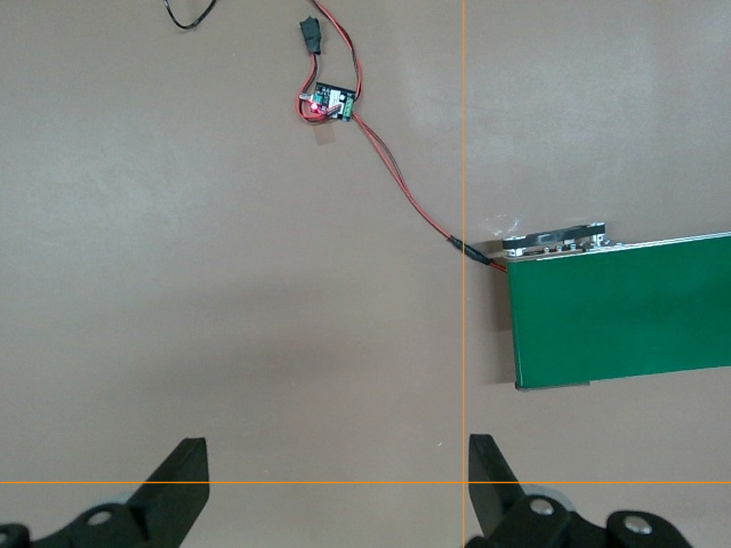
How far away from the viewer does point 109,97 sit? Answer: 0.55 m.
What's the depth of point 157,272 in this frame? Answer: 0.58 m.
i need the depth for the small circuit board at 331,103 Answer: 0.52 m.
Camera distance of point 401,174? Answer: 0.54 m.
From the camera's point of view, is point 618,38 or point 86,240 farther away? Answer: Point 86,240.
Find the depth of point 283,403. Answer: 0.61 m.
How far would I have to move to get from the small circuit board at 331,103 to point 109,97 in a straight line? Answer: 0.28 m.
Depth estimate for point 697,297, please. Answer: 0.48 m.
